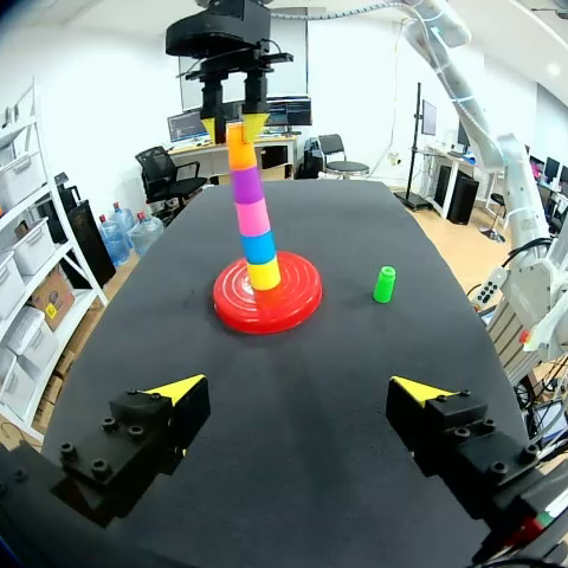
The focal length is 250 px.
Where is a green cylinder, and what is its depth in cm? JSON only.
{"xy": [382, 285], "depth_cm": 35.8}
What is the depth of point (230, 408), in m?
0.255
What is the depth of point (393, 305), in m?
0.370
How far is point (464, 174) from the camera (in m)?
2.186
